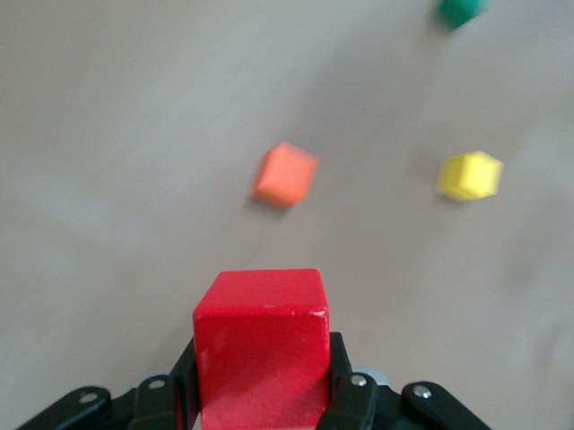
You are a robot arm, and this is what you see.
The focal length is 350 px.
Operator: How far back from the surface at x=104, y=42 is the surface at x=456, y=146 along the optical axis in m? Format: JSON
Robot: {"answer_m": 0.167}
Operator: Depth estimate for the surface at x=201, y=315, please. Report lengths in m. Format: JSON
Robot: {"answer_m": 0.125}
Operator: Depth of the surface at x=155, y=228 from the viewer in m? Format: JSON
Robot: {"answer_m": 0.373}
Operator: The surface at x=489, y=132 vs the surface at x=170, y=417: is the first one farther from the camera? Format: JSON
Robot: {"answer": true}
Operator: Camera-to-surface at x=291, y=247 range in m? Format: JSON
Robot: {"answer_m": 0.427}
Operator: If you measured straight from the surface at x=291, y=247 to the surface at x=155, y=228 with a ruler, what would you get in m? Format: JSON
Robot: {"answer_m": 0.158}
